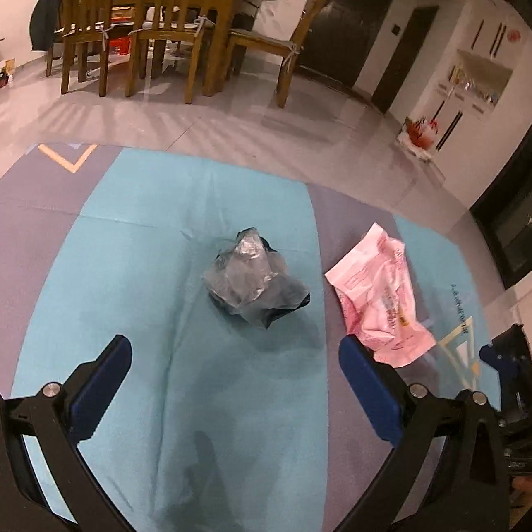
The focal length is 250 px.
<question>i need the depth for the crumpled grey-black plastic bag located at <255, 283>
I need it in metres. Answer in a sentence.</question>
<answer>The range from the camera to the crumpled grey-black plastic bag located at <255, 283> is 0.171 metres.</answer>
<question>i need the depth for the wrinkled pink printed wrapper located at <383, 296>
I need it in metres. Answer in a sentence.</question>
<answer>The range from the camera to the wrinkled pink printed wrapper located at <383, 296> is 0.193 metres.</answer>
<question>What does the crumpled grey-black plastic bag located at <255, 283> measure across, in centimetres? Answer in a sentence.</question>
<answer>Width-wise, the crumpled grey-black plastic bag located at <255, 283> comes in at 6.7 centimetres.</answer>
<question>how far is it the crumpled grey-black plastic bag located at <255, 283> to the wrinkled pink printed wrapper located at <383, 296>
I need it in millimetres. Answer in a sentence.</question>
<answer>The direct distance between the crumpled grey-black plastic bag located at <255, 283> and the wrinkled pink printed wrapper located at <383, 296> works out to 119 millimetres.</answer>
